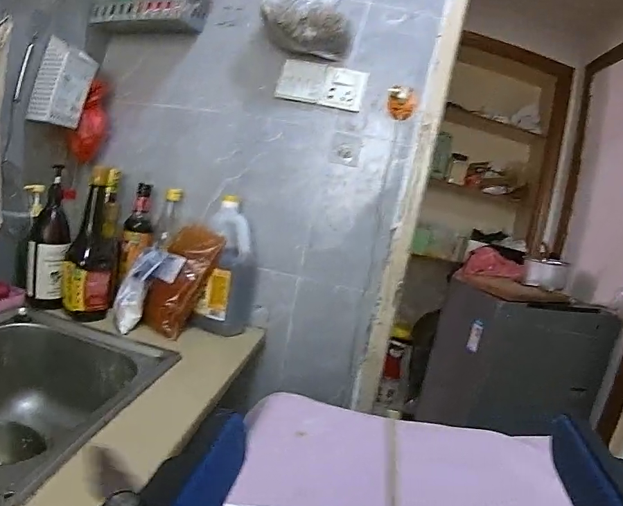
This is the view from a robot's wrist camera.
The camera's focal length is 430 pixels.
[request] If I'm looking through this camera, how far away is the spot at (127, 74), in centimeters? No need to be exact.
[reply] 86 centimeters
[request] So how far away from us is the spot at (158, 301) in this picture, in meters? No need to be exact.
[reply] 0.72 meters
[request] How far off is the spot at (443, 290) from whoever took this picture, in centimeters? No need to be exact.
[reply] 212 centimeters
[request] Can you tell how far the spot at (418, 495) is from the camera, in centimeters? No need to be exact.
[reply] 38 centimeters
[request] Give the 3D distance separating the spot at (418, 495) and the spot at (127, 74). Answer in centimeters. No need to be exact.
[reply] 98 centimeters
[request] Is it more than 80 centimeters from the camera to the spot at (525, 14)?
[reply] yes
